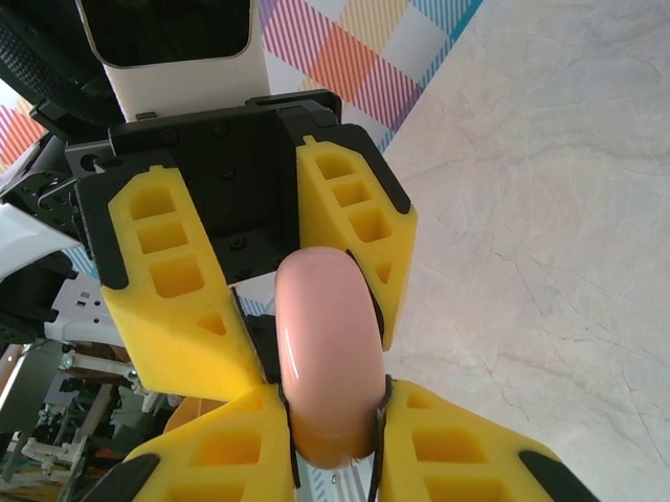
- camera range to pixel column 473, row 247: 430 mm
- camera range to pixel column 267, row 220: 164 mm
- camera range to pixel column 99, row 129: 187 mm
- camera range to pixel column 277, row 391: 84 mm
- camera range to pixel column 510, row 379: 337 mm
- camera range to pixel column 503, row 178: 431 mm
